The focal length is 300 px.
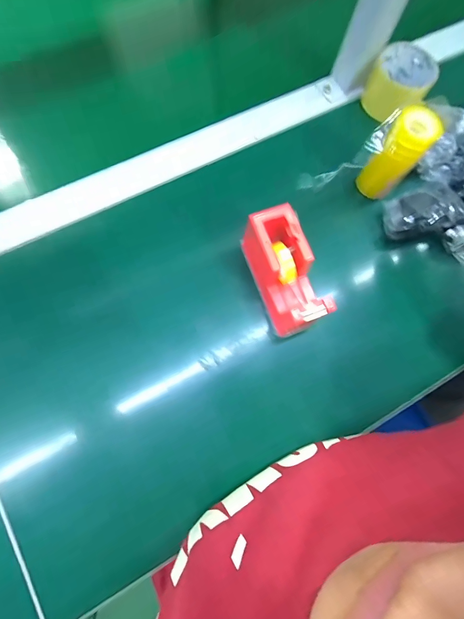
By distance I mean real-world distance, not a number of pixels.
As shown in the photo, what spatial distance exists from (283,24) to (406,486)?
83.9cm

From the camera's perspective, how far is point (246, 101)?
2.536 ft

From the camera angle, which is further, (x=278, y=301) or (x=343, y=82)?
(x=343, y=82)

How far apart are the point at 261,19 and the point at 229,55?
0.323ft

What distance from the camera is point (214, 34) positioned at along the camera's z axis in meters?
0.69

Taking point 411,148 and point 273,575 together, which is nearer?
point 273,575

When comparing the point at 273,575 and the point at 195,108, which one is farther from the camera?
the point at 195,108

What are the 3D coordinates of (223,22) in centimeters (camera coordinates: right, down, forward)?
(-1.9, -64.5, 68.0)

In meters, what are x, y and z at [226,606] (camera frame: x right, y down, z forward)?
(-0.003, 0.183, 0.187)

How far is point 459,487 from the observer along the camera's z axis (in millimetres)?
219

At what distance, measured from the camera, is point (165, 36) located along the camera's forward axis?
2.183ft

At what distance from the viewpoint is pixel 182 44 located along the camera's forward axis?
0.68 metres

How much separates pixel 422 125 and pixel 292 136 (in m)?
0.17

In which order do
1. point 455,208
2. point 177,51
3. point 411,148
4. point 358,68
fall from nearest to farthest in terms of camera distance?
point 411,148, point 455,208, point 358,68, point 177,51

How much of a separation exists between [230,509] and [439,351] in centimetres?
31.7

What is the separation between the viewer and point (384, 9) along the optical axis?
364 mm

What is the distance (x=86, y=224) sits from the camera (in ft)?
1.39

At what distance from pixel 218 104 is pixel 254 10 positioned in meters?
0.20

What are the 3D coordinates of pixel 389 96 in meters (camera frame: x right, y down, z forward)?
(0.210, -0.285, 0.404)

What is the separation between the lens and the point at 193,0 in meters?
0.64

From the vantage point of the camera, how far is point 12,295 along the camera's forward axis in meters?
0.39

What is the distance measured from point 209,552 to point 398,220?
411 mm

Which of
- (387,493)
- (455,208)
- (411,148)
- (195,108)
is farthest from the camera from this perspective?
(195,108)
